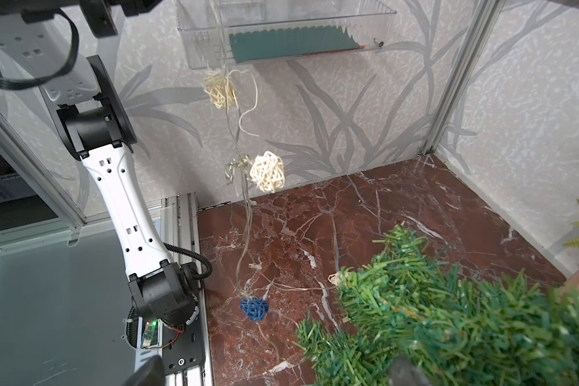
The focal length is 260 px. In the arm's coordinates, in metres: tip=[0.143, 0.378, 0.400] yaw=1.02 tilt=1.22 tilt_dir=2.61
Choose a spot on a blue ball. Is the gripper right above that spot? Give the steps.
Blue ball: pixel (253, 309)
Going straight down, the gripper lands: below the picture
Offset right in the picture ≈ -0.068 m
Offset up in the picture ≈ 0.198 m
Picture right, in the arm's axes = (cos(yaw), sin(yaw)) = (cos(1.02), sin(1.02)) = (0.523, 0.852)
Picture up, in the arm's axes = (-sin(yaw), cos(yaw)) = (-0.852, 0.523)
Move = offset right × picture right + offset up × picture up = -0.068 × (0.523, 0.852) + 0.198 × (-0.852, 0.523) = (-0.204, 0.046) m
Goal = tip + move = (0.143, 0.378) + (-0.204, 0.046) = (-0.061, 0.424) m
Distance to move = √((-0.204)² + 0.046²) = 0.209 m
Lined up (within 0.02 m)? 0.209 ≥ 0.02, so no
